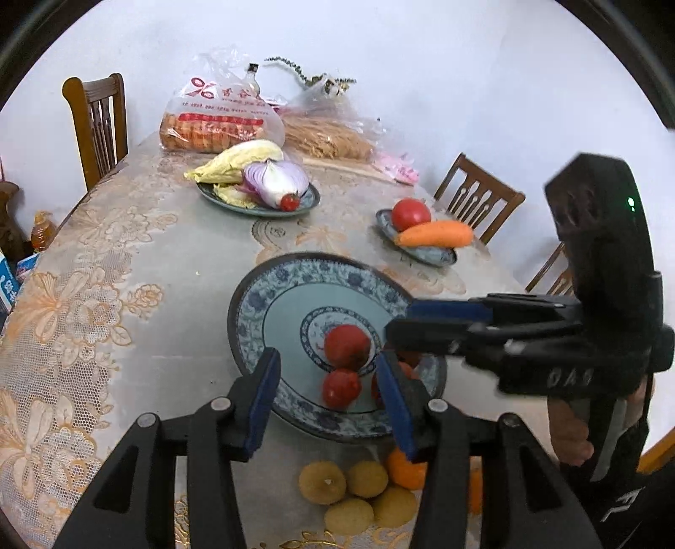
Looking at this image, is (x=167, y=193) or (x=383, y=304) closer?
(x=383, y=304)

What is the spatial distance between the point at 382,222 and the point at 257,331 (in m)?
0.281

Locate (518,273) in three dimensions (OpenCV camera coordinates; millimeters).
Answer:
(959, -78, 1026)

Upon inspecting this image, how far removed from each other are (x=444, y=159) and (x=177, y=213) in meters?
1.623

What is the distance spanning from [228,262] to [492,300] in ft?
0.721

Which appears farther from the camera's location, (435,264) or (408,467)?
(435,264)

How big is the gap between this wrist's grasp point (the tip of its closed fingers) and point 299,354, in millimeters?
50

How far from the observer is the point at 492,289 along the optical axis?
1.268ft

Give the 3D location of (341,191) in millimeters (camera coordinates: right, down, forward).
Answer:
(30, -184, 464)

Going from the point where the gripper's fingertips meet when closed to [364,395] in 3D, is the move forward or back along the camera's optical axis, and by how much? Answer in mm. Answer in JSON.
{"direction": "forward", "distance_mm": 34}

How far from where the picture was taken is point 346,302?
0.231 m

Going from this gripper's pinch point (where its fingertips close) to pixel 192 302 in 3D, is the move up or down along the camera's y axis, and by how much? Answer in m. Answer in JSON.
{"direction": "up", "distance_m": 0.024}

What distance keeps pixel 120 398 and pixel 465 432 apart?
0.175 meters

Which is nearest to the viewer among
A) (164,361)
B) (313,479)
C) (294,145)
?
(313,479)

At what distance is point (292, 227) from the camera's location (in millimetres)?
306

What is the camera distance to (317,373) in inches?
6.66

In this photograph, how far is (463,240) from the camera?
1.197ft

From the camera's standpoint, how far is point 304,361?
0.173 metres

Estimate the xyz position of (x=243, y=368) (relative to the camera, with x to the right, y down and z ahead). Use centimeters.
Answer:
(-4.7, 4.5, 13.8)

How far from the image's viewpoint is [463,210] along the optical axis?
1088 mm

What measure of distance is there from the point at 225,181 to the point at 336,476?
32.7 centimetres

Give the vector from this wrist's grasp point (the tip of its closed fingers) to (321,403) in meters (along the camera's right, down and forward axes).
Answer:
(-0.002, 0.037, 0.021)

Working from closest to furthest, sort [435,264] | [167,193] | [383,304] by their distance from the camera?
[383,304], [167,193], [435,264]

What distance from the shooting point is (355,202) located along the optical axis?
44.0 cm

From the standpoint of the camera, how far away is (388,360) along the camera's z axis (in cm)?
10.9

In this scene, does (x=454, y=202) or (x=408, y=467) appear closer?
(x=408, y=467)

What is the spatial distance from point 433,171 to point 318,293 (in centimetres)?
156.6
